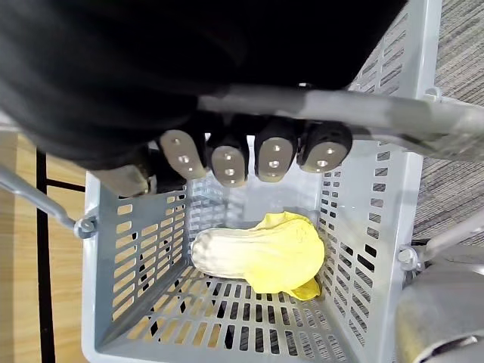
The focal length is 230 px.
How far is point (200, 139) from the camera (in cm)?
7.9
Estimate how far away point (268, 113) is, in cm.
7.0
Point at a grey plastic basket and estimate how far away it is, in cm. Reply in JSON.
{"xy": [152, 309], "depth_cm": 26.0}
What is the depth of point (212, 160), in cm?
8.2
